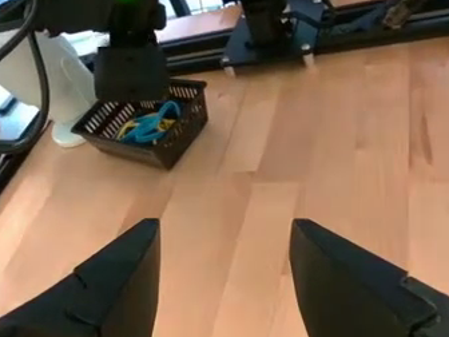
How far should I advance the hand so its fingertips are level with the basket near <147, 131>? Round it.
40 cm ahead.
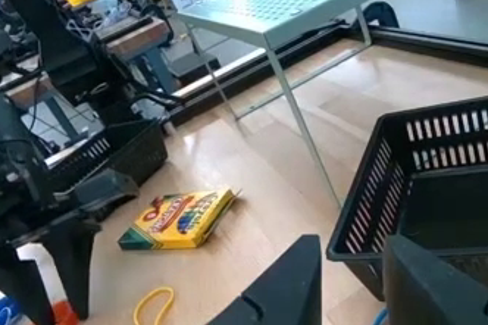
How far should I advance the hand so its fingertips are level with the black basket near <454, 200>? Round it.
22 cm ahead.
